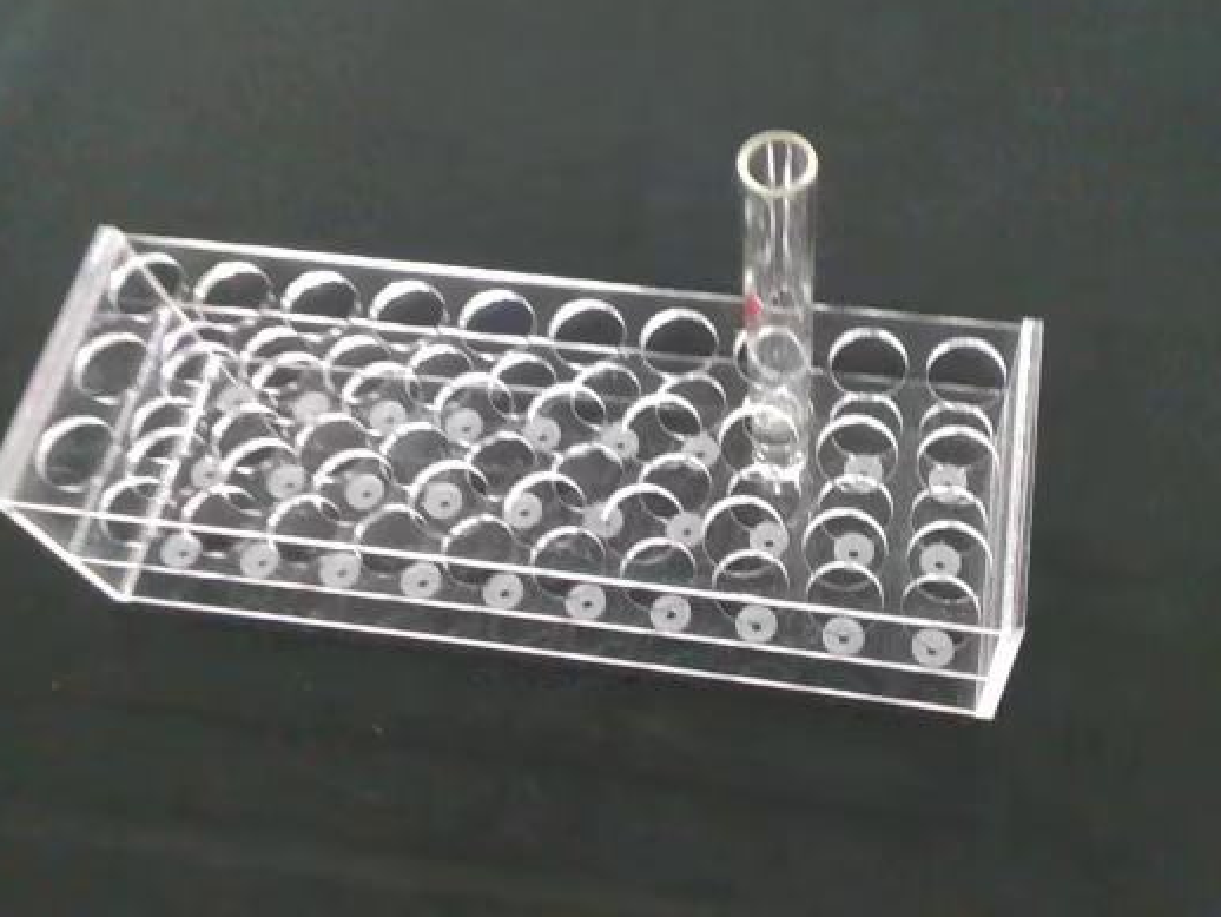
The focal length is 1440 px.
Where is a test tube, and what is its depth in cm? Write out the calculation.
Location: (779, 161)
Opposite edges: (746, 299), (812, 299)
Apparent size = 812 - 746 = 66 px
True size ≈ 1.5 cm
Depth = focal length * true size / apparent size = 1440 * 1.5 / 66 = 32.7 cm
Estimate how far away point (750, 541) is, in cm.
40.9
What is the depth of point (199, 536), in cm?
41.1
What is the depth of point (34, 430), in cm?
37.2
